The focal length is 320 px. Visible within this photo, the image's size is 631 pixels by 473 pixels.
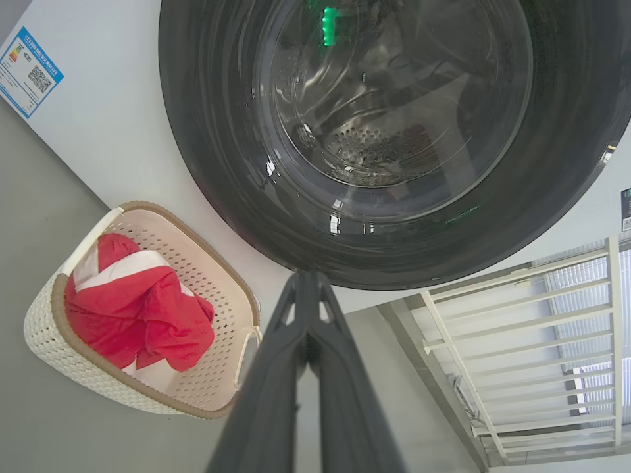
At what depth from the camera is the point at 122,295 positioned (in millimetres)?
379

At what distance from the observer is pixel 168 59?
1.161 ft

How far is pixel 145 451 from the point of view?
1.466 feet

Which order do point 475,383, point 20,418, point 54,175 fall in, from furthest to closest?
point 475,383
point 54,175
point 20,418

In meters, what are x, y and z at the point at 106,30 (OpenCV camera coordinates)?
(-0.239, -0.237, 0.358)

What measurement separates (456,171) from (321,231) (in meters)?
0.205

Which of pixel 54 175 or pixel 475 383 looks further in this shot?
pixel 475 383

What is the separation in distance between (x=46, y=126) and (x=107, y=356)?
33.2cm

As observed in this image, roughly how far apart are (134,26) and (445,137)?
0.398 meters

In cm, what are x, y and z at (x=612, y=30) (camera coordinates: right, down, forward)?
(26.7, -18.6, 28.2)

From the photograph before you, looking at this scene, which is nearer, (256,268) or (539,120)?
(539,120)

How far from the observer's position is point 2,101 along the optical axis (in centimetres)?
41.2

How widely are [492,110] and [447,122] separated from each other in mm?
53

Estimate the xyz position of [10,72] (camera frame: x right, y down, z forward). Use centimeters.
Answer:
(-39.3, -21.4, 39.0)

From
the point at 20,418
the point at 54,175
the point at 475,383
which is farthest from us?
the point at 475,383

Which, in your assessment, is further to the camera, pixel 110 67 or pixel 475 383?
pixel 475 383

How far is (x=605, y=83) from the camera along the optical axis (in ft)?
1.004

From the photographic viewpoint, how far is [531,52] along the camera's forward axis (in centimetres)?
33.6

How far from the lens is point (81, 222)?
0.466m

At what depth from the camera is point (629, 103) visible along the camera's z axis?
0.985 feet

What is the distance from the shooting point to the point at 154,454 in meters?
0.458

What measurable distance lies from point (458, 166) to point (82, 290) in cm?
49.9

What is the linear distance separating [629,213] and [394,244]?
0.999 ft
